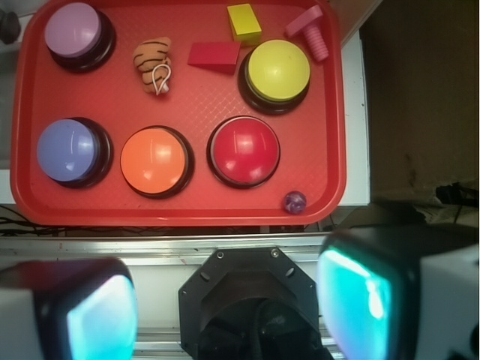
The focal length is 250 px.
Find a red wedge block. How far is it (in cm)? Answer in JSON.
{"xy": [215, 57], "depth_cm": 28.9}
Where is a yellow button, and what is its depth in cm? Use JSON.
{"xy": [277, 70], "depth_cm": 26.5}
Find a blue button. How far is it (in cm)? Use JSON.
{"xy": [68, 150], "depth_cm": 25.3}
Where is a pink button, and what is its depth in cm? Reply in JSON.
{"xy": [73, 28], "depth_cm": 26.1}
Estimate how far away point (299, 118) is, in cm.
29.7
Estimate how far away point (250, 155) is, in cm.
26.4
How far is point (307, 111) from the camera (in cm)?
29.8
